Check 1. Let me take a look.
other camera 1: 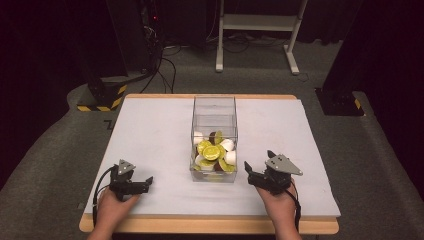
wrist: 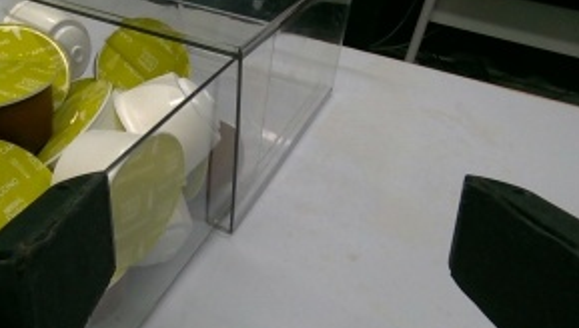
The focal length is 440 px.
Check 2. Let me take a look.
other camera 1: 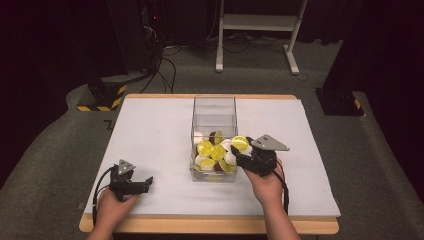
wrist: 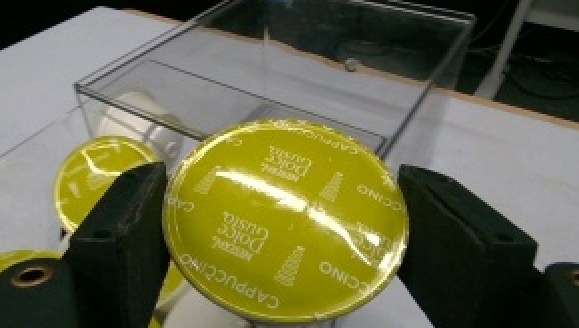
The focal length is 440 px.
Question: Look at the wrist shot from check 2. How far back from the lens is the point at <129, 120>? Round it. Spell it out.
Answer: nine inches

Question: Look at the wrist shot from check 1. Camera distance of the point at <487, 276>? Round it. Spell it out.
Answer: three inches

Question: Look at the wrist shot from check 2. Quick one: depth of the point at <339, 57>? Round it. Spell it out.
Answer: thirteen inches

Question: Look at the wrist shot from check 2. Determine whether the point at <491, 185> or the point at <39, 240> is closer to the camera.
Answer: the point at <39, 240>

